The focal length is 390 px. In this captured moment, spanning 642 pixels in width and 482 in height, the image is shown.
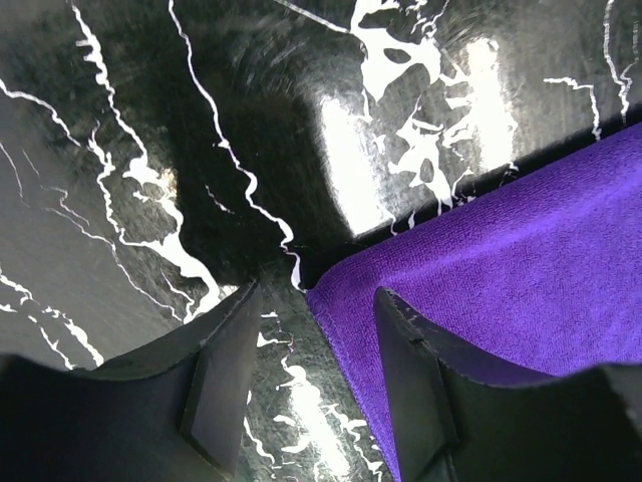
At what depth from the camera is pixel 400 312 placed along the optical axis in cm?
11.2

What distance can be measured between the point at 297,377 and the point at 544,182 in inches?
5.23

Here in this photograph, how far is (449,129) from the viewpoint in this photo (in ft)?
0.47

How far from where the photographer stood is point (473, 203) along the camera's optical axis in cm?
15.1

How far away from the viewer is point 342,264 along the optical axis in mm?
152

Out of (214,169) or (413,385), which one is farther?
(214,169)

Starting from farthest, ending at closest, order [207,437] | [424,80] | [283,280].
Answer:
1. [283,280]
2. [424,80]
3. [207,437]

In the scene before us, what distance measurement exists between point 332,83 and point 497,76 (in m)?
0.06

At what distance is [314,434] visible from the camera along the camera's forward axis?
0.20 metres

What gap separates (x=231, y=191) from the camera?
0.14 meters

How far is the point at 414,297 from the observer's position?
0.16 meters

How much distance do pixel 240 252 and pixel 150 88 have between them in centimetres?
6.3

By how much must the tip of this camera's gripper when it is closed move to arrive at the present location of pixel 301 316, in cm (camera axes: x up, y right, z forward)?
(-1.1, -0.7, 1.8)

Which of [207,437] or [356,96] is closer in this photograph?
[207,437]

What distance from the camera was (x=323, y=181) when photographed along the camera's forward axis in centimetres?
14.4

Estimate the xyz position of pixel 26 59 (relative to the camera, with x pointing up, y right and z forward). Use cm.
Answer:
(5.3, -8.6, 11.2)

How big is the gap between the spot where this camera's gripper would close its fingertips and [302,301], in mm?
17

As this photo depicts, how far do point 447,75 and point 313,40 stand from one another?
1.92 inches

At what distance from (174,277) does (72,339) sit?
48mm

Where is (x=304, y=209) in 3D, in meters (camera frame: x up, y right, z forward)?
(0.013, -0.007, 0.147)

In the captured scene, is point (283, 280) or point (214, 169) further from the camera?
point (283, 280)

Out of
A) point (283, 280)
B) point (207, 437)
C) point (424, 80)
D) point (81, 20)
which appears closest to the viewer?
point (207, 437)

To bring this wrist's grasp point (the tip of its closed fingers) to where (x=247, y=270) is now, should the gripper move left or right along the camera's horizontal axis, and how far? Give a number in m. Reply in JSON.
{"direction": "left", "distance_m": 0.028}

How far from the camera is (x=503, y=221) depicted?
0.483 ft

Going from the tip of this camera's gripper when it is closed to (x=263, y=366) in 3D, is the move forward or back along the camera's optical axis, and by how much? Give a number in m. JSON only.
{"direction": "forward", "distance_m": 0.025}

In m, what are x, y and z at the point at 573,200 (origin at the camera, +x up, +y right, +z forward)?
(0.017, 0.096, 0.148)

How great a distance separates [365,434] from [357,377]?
59mm
